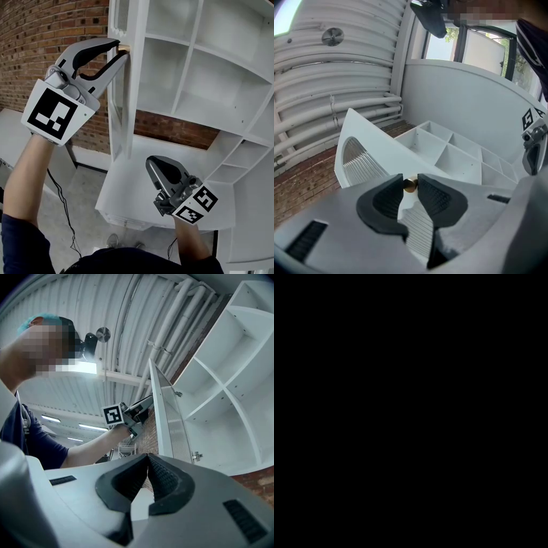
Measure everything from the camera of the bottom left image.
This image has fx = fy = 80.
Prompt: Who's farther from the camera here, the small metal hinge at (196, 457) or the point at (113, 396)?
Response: point at (113, 396)

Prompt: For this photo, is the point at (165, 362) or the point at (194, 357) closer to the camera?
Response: point at (194, 357)

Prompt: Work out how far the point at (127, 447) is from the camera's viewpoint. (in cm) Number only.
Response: 283.9

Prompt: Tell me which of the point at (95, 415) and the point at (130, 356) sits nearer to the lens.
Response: point at (130, 356)

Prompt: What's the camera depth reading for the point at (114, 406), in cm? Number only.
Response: 25.7

